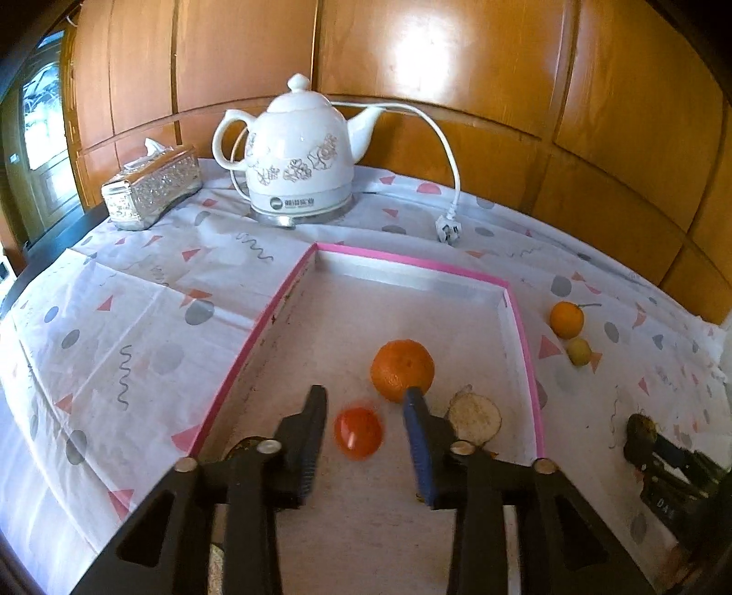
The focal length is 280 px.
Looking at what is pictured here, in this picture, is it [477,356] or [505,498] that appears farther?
[477,356]

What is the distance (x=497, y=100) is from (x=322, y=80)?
0.276m

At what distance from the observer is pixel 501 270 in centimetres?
28.4

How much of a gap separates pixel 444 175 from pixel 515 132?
14.2 centimetres

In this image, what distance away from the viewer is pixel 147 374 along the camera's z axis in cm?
17.0

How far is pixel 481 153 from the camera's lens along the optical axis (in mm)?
351

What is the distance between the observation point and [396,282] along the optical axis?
0.254 m

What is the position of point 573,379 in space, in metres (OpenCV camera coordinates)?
(0.191, 0.055, 0.199)

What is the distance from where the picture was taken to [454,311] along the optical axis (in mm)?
238

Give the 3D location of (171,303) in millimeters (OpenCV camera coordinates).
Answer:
(-183, -14, 223)

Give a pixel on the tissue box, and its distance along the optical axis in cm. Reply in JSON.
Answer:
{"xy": [151, 188], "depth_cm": 31.5}

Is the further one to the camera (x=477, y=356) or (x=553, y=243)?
(x=553, y=243)

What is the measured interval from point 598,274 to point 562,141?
221 mm

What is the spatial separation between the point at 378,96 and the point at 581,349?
17.15 inches

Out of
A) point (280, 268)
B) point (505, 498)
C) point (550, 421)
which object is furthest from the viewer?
point (280, 268)

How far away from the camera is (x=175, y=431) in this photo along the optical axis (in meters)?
0.145

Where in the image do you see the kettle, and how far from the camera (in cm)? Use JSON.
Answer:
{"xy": [298, 151], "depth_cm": 26.8}

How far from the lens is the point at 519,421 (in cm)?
15.9

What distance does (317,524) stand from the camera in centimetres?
11.8
